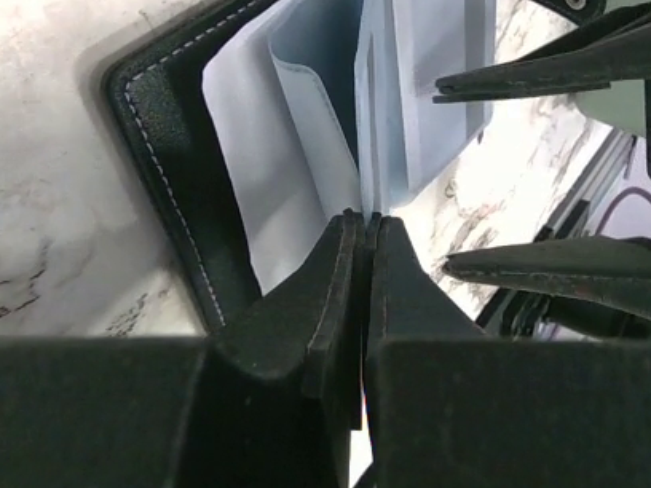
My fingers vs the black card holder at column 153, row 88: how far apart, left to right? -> Probably 0.040 metres to the left.
